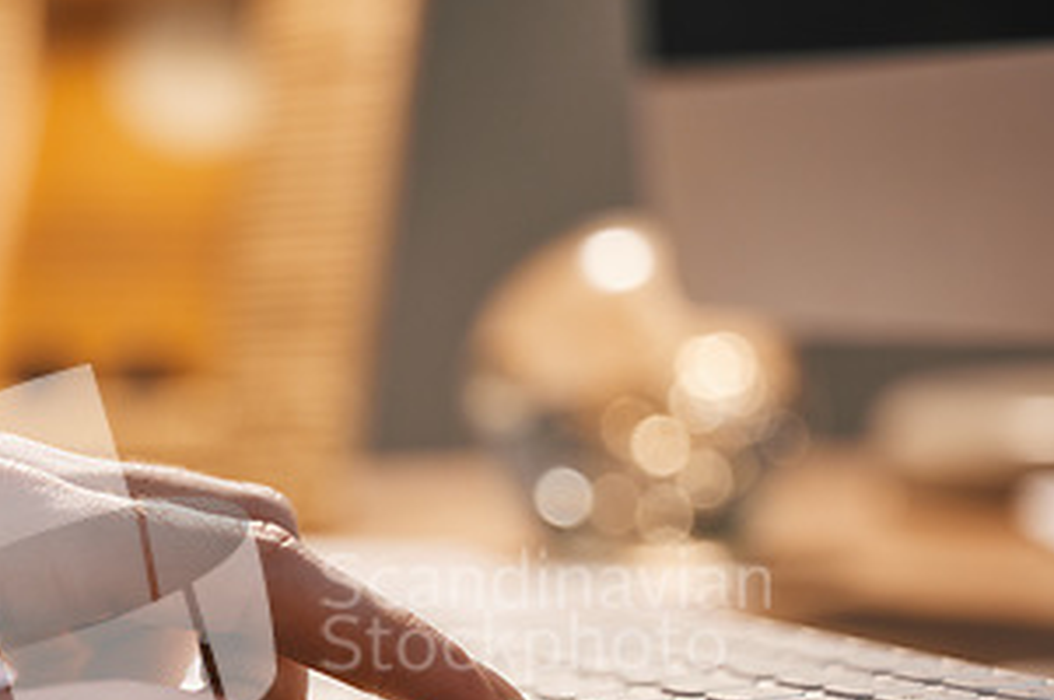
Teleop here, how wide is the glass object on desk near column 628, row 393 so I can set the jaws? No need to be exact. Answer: approx. 10 centimetres
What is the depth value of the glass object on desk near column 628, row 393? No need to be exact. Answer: approx. 64 centimetres
